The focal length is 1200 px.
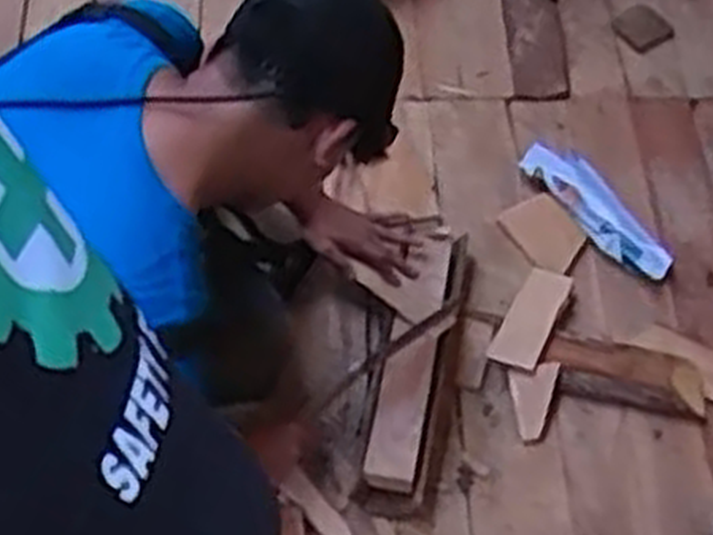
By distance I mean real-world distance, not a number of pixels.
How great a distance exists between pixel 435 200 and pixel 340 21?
2.041 feet

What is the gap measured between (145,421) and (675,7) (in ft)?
6.04

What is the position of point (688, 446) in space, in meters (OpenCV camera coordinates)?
(0.418, 0.227, 1.534)

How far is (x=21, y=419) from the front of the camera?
232 millimetres

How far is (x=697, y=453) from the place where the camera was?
153.1 centimetres

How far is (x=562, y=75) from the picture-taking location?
1.90m

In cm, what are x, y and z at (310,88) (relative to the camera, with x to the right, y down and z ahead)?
(-4.4, -17.0, 114.0)

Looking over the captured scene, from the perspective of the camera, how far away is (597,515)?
4.812 ft

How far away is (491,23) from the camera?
1968mm

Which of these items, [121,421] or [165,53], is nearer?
[121,421]

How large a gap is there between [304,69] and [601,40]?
0.96 meters

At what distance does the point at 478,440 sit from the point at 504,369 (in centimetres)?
10.8

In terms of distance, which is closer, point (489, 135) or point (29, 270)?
point (29, 270)

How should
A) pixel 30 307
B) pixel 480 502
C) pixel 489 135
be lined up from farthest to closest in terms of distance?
pixel 489 135
pixel 480 502
pixel 30 307

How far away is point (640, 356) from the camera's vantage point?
1.59 metres

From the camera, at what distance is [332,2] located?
1154 millimetres

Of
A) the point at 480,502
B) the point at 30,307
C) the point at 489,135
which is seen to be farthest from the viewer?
the point at 489,135

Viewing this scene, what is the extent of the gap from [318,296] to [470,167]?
350mm

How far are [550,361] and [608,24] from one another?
0.68 meters

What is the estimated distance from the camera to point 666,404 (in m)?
1.56

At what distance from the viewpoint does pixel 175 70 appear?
3.893 feet

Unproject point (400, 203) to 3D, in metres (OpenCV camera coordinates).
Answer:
(0.062, -0.089, 1.701)
